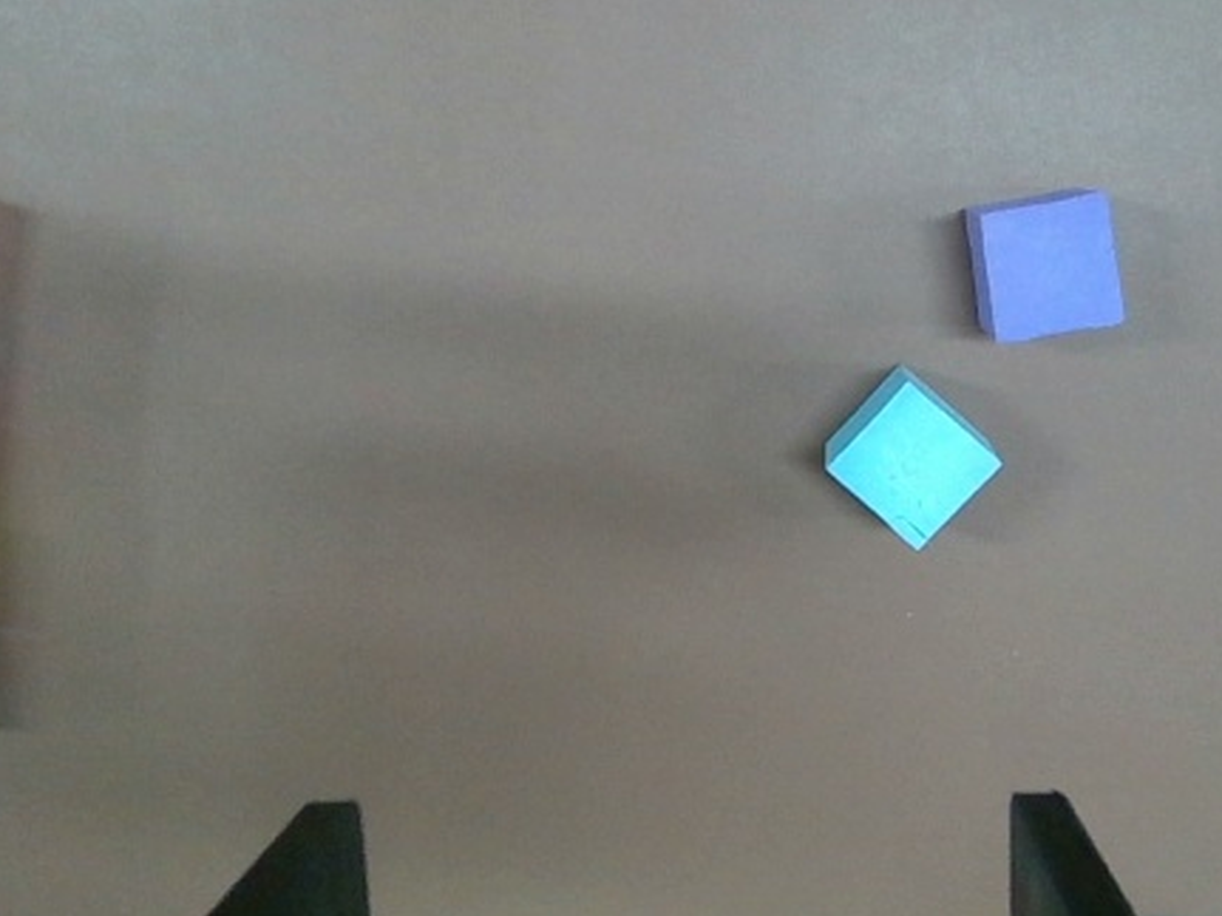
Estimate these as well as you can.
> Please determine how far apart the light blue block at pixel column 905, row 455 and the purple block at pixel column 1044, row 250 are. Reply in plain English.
The direct distance between the light blue block at pixel column 905, row 455 and the purple block at pixel column 1044, row 250 works out to 4.5in.
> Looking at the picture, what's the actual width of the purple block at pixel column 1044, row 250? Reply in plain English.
The true width of the purple block at pixel column 1044, row 250 is 2.5in.
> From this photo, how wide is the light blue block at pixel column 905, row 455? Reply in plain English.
From the image, the width of the light blue block at pixel column 905, row 455 is estimated at 2.6in.
